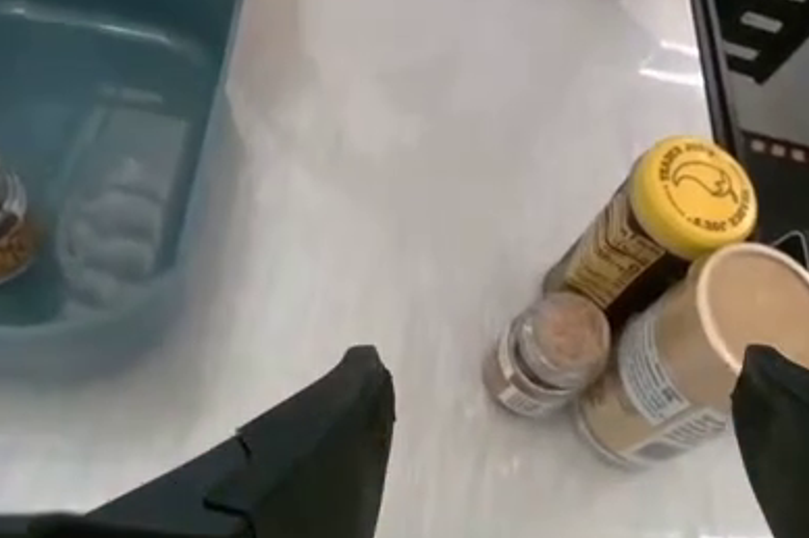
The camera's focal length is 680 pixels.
Vertical offset of the blue bin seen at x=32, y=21 w.r.t. gripper axis, gripper frame. [m]

Up by 0.057 m

How far is the tan-lidded jar seen at x=749, y=300 laterally from where the fingertips are in m?

Right by 0.074 m

What distance is the lid seen at x=693, y=196 from the robot's fingertips in m?

0.156 m

